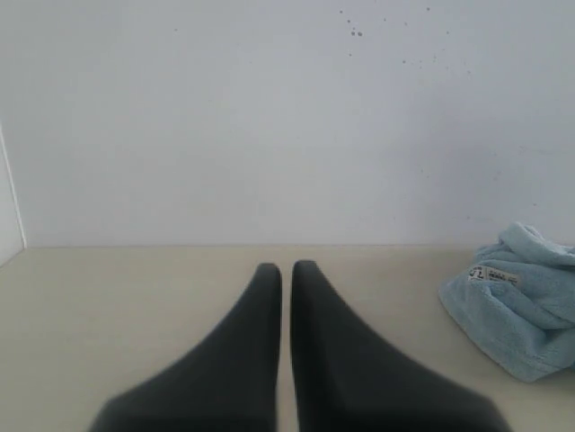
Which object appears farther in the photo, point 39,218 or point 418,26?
point 39,218

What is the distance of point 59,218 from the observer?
0.746 m

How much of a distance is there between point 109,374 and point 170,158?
1.117ft

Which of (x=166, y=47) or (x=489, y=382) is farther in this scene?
(x=166, y=47)

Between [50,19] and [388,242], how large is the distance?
0.595 metres

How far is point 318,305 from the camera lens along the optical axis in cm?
9.1

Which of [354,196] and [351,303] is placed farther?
[354,196]

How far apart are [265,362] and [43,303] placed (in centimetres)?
60.9

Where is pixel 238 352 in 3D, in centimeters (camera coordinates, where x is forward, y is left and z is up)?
(7.2, 0.8, -2.5)

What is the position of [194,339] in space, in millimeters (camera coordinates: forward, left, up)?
(497, 103, -160)

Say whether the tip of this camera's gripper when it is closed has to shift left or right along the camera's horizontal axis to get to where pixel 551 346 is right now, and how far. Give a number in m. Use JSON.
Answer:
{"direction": "right", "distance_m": 0.231}

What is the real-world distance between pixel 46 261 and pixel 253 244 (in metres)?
0.326

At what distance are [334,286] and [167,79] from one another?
1.243 feet

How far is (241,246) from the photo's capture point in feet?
2.428

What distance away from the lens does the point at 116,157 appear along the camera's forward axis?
696 millimetres

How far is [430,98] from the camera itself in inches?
24.62

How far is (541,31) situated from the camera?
1.900 feet

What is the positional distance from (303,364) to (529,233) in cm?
42.8

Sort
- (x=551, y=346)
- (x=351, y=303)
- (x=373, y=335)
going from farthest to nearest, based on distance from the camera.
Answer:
(x=351, y=303) → (x=551, y=346) → (x=373, y=335)

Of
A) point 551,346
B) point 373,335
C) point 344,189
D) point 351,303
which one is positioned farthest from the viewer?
point 344,189

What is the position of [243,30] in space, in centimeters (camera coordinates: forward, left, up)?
(61.5, 5.9, 22.9)

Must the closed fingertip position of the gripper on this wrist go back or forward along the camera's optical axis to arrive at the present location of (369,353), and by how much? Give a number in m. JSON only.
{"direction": "back", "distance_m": 0.047}

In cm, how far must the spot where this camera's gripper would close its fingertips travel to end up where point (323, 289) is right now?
2.5

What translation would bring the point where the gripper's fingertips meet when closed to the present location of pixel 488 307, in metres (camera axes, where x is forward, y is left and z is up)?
(0.296, -0.186, -0.071)

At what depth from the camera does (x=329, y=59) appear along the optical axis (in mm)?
620

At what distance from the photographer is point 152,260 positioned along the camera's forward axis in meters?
0.700

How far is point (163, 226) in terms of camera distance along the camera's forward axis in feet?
2.427
